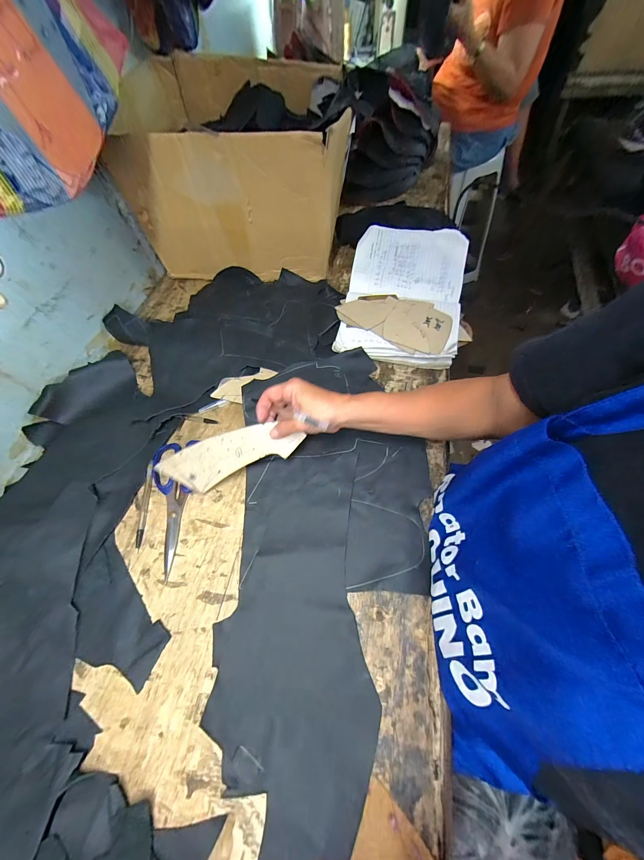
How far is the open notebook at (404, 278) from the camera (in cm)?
53.7
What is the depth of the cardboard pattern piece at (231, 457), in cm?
40.4
